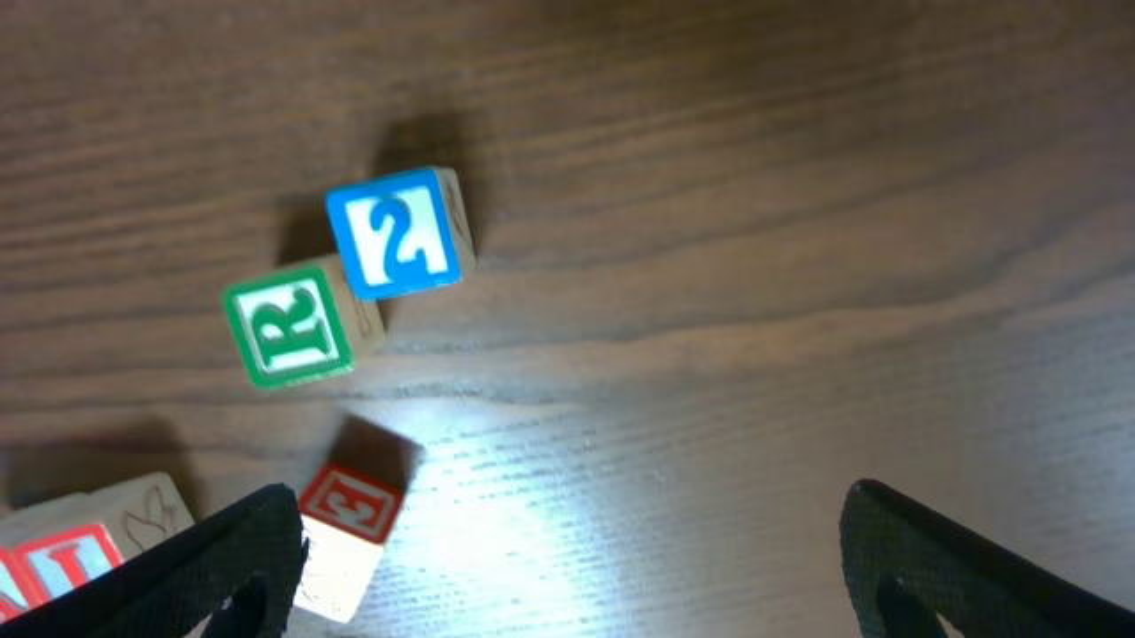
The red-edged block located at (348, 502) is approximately 1 inch in width.
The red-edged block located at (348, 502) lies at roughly 7 inches from the camera.
